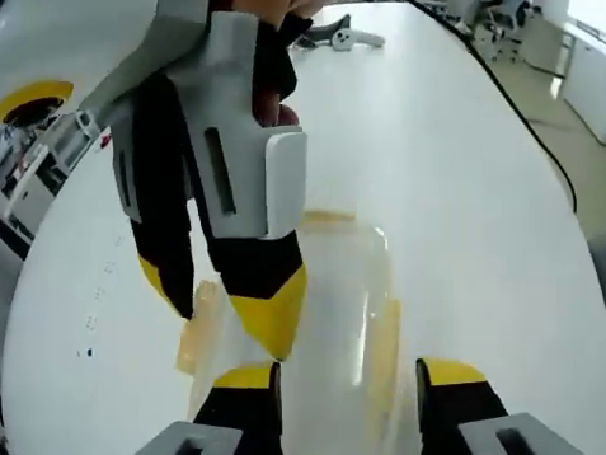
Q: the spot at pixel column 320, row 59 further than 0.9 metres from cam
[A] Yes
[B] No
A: B
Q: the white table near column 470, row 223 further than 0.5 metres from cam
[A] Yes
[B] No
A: B
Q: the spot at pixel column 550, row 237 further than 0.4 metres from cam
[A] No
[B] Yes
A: A
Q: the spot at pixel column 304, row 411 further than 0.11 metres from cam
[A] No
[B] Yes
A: B
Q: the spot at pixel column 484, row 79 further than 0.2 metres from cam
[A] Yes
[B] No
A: A
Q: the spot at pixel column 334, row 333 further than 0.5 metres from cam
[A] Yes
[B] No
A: B
